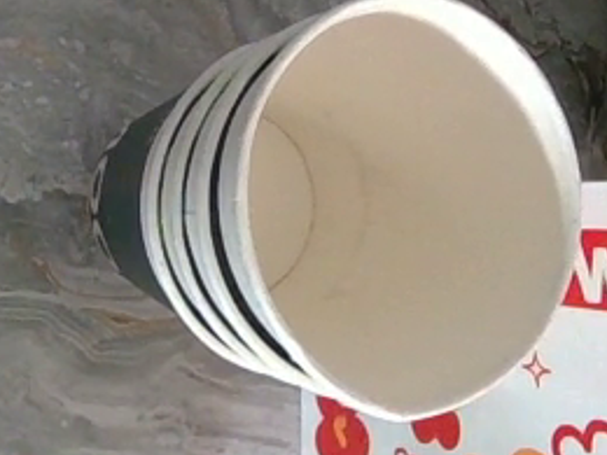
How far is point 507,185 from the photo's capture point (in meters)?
0.23

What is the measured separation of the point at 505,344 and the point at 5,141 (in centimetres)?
18.6

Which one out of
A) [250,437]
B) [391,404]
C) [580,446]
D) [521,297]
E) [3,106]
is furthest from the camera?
[250,437]

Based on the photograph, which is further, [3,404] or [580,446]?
[3,404]

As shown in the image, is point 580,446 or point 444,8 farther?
point 580,446

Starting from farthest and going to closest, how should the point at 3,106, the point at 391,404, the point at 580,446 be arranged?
1. the point at 3,106
2. the point at 580,446
3. the point at 391,404

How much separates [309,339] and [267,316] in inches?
2.91

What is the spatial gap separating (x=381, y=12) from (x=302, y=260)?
0.375 feet

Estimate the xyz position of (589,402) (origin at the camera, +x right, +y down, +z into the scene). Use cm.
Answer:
(7.1, 4.3, 24.2)

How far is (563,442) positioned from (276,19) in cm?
19.0

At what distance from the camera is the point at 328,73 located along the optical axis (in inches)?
9.79

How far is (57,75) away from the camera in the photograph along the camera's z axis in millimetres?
318

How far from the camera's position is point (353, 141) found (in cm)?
27.5

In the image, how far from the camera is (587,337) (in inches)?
9.47

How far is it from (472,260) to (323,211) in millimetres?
72

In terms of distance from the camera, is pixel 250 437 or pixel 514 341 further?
pixel 250 437

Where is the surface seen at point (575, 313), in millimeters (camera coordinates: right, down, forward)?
(69, 21, 244)

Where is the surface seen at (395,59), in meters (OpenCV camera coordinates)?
(0.023, -0.042, 0.227)

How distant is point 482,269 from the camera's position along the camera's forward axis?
232 mm

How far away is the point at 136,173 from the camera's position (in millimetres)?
241

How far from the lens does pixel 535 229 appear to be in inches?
8.76

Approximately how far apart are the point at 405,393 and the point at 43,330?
161 mm

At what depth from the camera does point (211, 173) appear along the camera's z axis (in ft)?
0.63
